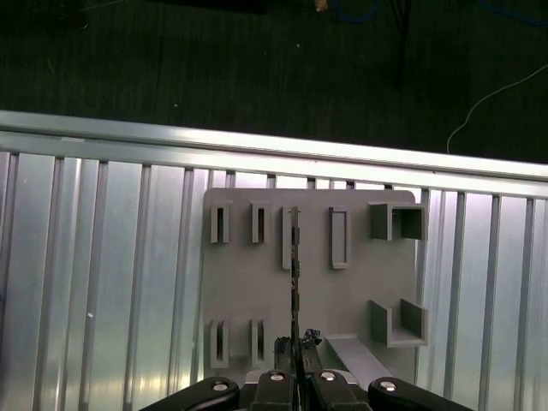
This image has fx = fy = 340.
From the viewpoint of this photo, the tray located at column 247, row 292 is 32.0 cm away.
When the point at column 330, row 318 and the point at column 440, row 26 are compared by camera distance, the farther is the point at column 440, row 26.
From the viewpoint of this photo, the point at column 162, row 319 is 31.9 cm away.
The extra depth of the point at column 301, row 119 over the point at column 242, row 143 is 82.9 cm.
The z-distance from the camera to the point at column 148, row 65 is 110.1 cm.
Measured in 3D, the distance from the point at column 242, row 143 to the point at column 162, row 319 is 18.4 cm.
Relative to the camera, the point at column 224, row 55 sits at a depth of 112.7 cm.
